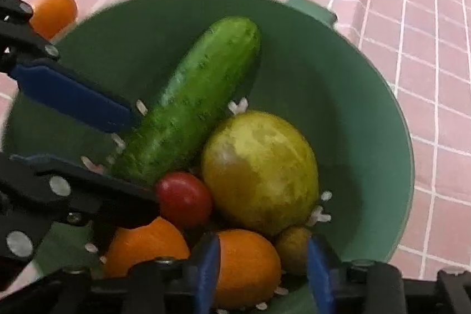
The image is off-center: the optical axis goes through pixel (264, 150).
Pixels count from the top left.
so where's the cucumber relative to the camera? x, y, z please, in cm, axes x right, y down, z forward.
[-3.7, -2.5, 21.4]

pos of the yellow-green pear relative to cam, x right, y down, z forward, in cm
[-0.2, 1.4, 19.9]

